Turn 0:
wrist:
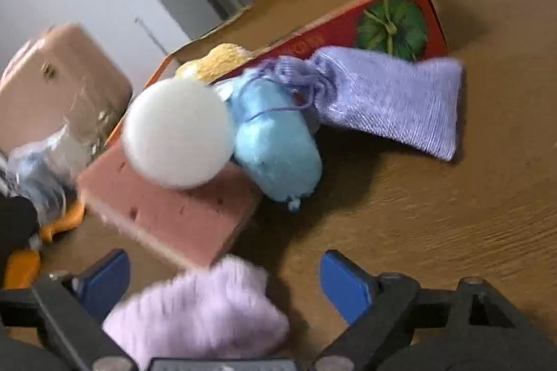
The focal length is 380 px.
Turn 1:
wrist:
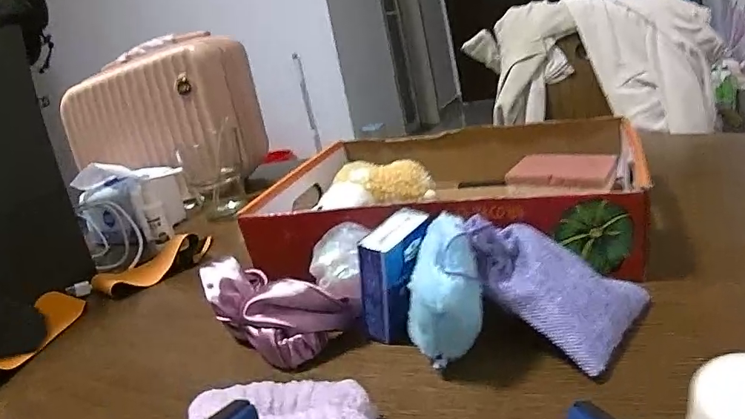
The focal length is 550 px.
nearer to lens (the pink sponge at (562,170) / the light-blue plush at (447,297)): the light-blue plush
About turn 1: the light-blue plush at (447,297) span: 3.6 in
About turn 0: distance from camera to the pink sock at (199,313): 7.1 in
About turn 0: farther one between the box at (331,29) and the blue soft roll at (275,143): the box
